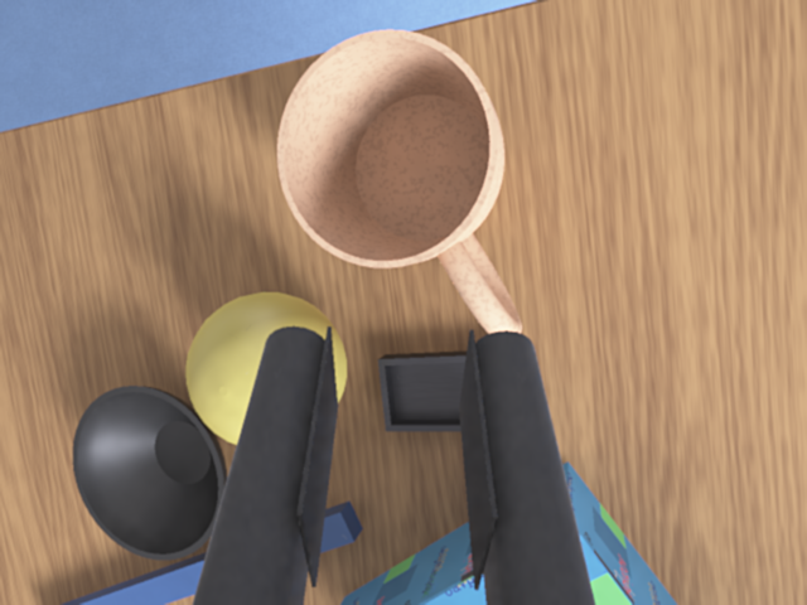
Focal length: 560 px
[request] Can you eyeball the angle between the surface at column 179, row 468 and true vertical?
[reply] 90°
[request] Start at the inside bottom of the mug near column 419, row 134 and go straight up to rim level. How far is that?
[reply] 55 millimeters
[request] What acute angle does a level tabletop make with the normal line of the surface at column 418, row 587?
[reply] 0°
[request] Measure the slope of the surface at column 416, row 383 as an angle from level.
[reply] 0°
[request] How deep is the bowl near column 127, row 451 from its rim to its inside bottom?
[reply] 27 millimeters
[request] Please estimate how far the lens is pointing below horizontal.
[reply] 72°
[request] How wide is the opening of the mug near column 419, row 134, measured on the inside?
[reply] 72 millimeters
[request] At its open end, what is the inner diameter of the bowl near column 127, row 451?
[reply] 82 millimeters
